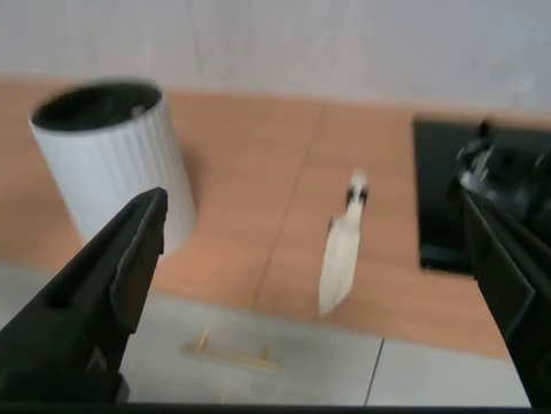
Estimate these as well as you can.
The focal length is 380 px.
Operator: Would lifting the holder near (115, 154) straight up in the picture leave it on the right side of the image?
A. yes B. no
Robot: B
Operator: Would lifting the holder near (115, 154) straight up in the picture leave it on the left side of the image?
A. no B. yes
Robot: B
